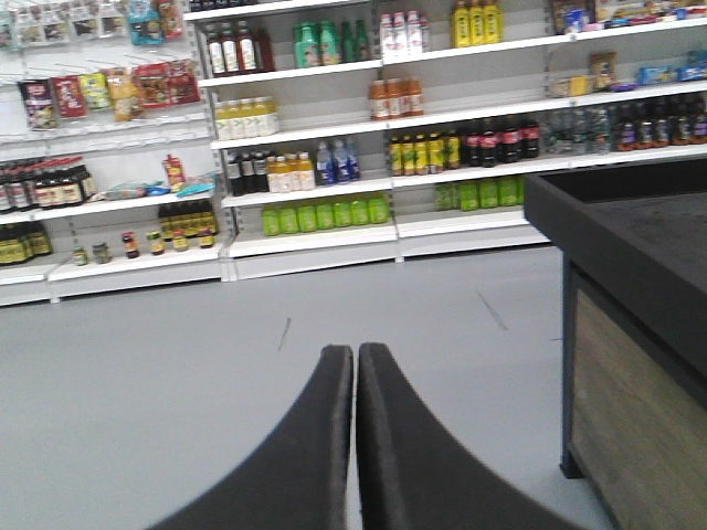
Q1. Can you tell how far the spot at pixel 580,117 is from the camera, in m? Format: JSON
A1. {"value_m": 2.800}

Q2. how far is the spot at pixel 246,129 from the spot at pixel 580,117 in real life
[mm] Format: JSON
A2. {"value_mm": 1686}

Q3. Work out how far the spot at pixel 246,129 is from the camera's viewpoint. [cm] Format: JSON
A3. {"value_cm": 268.7}

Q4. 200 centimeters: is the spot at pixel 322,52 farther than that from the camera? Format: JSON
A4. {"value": true}

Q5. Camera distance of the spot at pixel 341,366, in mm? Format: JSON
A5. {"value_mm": 104}

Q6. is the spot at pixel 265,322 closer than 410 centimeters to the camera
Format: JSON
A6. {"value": true}

